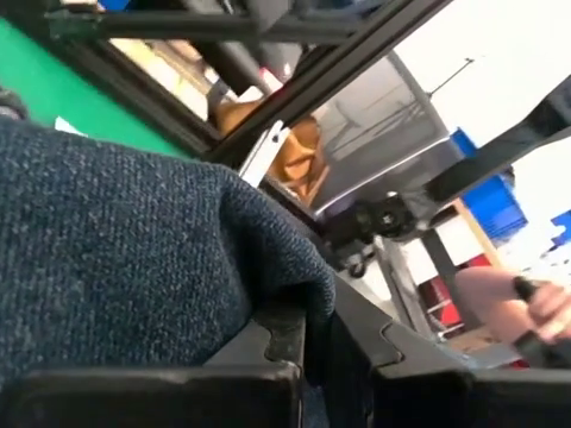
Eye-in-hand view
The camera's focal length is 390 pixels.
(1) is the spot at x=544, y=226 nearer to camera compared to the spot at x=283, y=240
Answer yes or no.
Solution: no
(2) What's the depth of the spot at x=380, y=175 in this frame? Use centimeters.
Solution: 123.8
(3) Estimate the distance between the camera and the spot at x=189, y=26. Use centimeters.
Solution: 36.9
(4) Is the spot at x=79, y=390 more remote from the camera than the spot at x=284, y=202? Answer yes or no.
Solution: no
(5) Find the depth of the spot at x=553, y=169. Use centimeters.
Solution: 257.6
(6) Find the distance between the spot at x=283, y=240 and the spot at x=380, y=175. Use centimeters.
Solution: 119.9
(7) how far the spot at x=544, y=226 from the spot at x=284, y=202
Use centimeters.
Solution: 184.9
